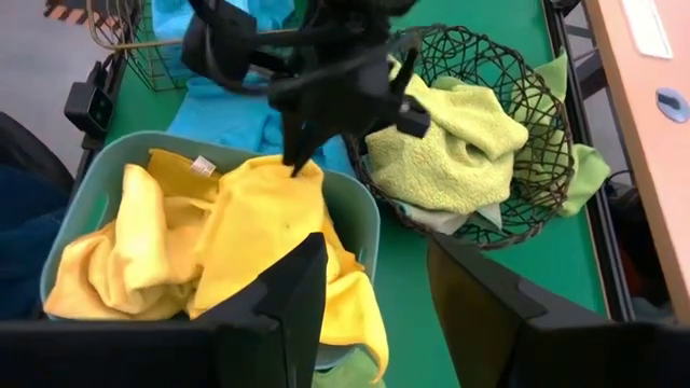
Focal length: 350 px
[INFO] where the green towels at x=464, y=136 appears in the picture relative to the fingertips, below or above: above
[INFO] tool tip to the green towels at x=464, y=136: 12.9 in
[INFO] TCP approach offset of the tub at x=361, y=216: 9.9 in
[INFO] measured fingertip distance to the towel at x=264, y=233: 7.7 in
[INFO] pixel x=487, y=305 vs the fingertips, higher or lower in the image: lower
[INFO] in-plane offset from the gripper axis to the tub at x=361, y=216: right by 0.3 in and down by 4.0 in
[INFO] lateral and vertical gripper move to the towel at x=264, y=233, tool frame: left by 3.0 in and down by 3.0 in
